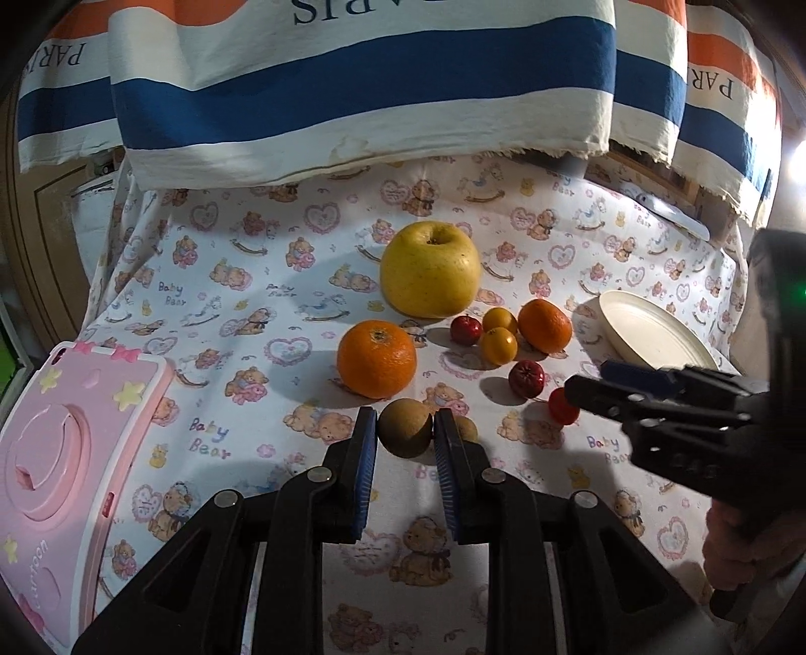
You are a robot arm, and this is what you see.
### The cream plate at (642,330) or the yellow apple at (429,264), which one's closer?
yellow apple

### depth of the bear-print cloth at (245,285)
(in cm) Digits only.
28.5

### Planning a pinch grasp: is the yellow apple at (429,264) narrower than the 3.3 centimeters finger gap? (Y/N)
N

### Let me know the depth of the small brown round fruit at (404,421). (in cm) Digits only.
11.0

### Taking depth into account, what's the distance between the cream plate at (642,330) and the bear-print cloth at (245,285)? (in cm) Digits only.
46.1

